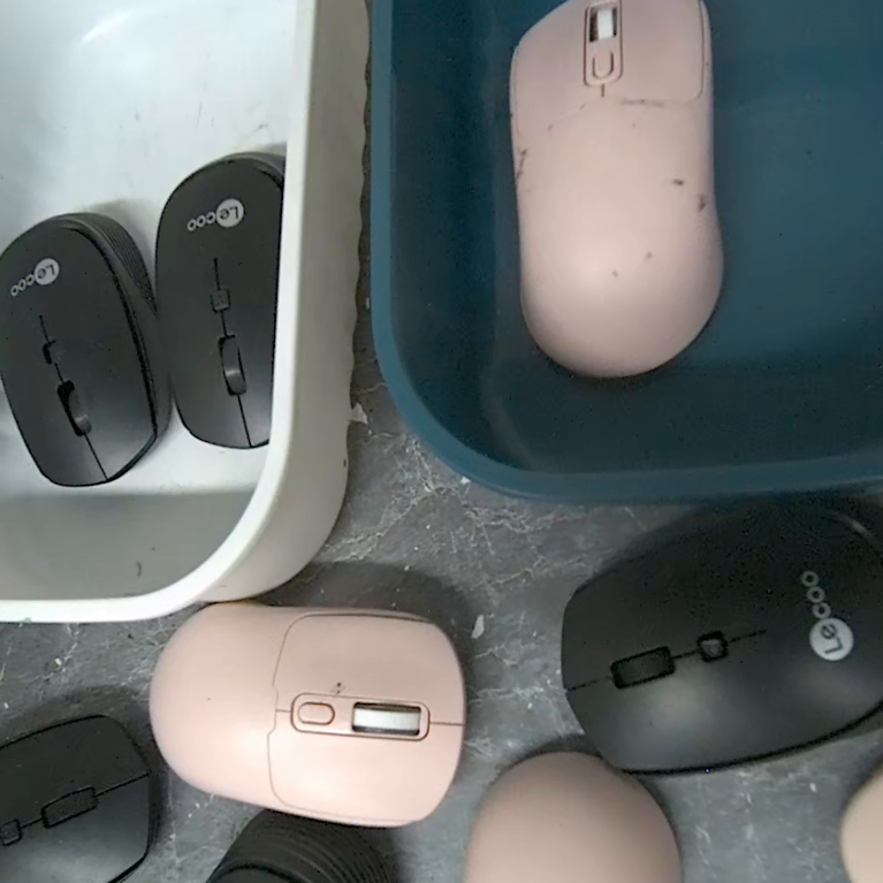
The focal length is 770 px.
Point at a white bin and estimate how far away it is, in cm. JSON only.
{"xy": [126, 27], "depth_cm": 30.7}
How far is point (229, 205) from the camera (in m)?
0.250
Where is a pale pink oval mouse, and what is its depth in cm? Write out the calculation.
Pixel: (609, 89)
Edges: (516, 184), (713, 174)
Apparent size = √((713 - 516)² + (184 - 174)²) = 197 px
Real size ≈ 5.4 cm
Distance from the camera = focal length × real size / apparent size = 770 × 5.4 / 197 = 21.1 cm
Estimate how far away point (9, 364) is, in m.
0.272
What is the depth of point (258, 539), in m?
0.198
